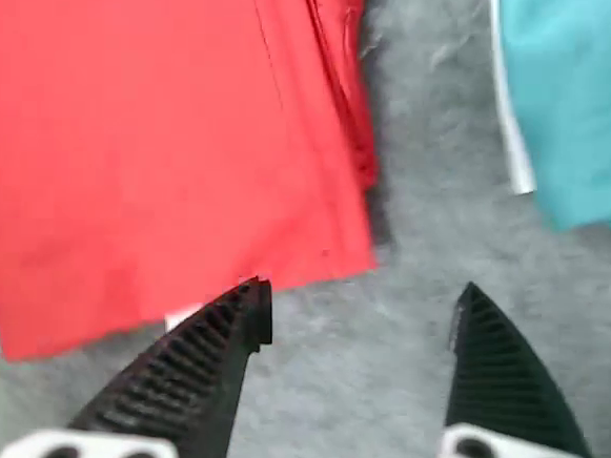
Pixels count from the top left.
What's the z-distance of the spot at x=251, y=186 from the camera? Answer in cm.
18.6

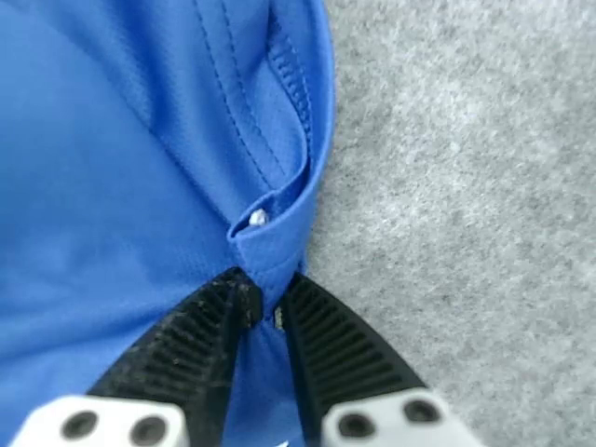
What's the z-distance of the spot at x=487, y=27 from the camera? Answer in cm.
11.1

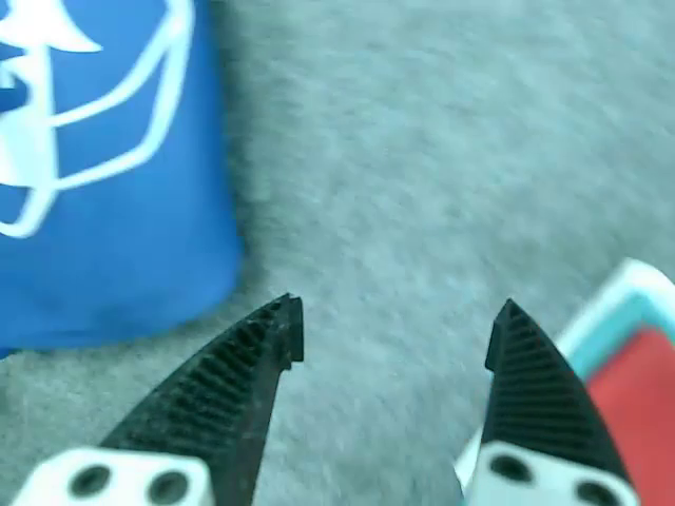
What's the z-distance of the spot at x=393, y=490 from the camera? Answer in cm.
25.7

